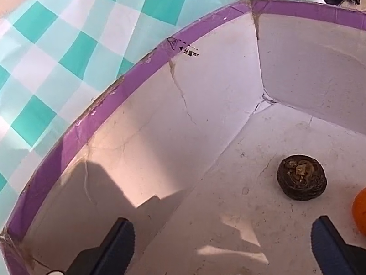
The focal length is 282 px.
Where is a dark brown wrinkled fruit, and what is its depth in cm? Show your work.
Pixel: (301, 177)
Endpoints: (290, 155), (312, 199)
Apparent span = √((312 − 290)² + (199 − 155)²) = 49 px
Physical span ≈ 3.7 cm
Distance from the camera = focal length × physical span ÷ apparent span = 282 × 3.7 ÷ 49 = 21.3 cm
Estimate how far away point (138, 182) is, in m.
0.188
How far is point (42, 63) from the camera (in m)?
0.331
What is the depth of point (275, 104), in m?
0.280
